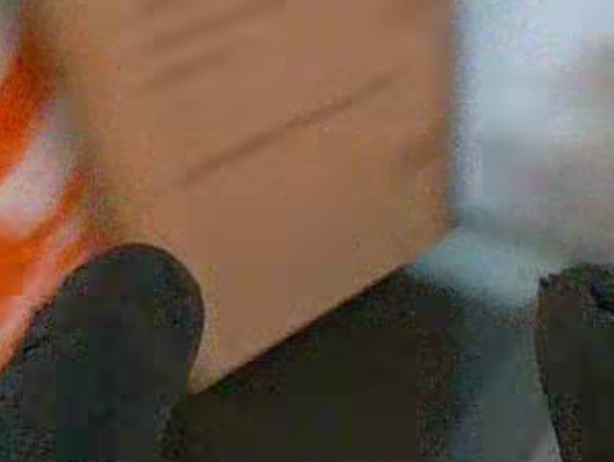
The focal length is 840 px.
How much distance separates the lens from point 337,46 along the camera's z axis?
0.37 m

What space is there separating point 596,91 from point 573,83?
0.51 inches

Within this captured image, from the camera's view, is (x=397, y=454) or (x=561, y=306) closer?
(x=561, y=306)

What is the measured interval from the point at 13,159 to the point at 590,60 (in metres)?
0.31

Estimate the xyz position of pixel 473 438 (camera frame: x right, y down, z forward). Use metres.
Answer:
(0.085, 0.106, 0.429)

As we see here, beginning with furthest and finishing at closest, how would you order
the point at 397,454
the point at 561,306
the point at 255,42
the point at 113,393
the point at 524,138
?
1. the point at 524,138
2. the point at 397,454
3. the point at 255,42
4. the point at 561,306
5. the point at 113,393

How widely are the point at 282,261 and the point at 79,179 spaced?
0.11 m

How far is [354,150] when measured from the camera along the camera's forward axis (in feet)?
1.36

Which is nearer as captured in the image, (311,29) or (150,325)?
(150,325)

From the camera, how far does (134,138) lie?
0.35 m

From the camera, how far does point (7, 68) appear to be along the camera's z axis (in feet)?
1.12

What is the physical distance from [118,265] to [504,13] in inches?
16.50

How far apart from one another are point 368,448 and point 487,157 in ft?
0.67

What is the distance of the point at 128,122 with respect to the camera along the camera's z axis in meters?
0.35

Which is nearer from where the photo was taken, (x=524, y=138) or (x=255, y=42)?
(x=255, y=42)

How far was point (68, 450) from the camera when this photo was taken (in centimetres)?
6.6

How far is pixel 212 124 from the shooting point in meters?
0.35

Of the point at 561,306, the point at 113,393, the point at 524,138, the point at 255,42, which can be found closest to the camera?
the point at 113,393

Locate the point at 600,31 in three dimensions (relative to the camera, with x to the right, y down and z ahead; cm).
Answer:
(15.6, -10.6, 44.8)

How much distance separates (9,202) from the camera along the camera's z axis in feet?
1.18

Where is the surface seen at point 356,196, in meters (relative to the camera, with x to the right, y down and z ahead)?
(0.025, -0.018, 0.434)

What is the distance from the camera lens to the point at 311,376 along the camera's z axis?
1.513 ft
